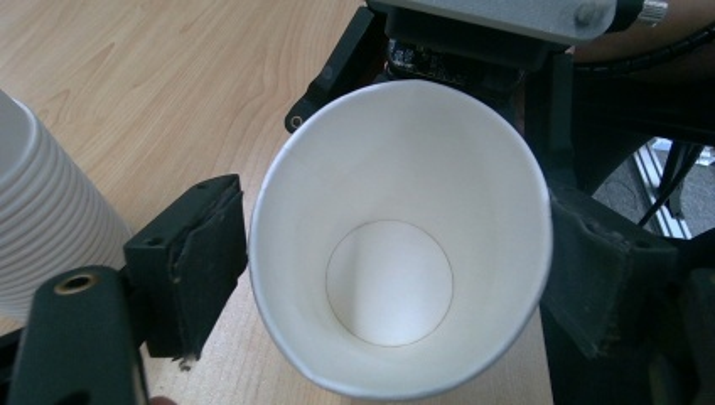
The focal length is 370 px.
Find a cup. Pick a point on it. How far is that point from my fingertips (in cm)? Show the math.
Where the fingertips would meet: pixel (390, 209), depth ≈ 11.2 cm
Cup: pixel (397, 253), depth ≈ 11.7 cm
Forward = object depth − fingertip depth = 11.7 − 11.2 = 0.5 cm
Right of the fingertips ≈ 0.3 cm
Down from the fingertips ≈ 1.4 cm
Distance = √(forward² + right² + down²) = √(0.5² + 0.3² + 1.4²) = 1.5 cm
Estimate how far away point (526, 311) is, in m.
0.076
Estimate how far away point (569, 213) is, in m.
0.080
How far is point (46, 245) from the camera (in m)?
0.163
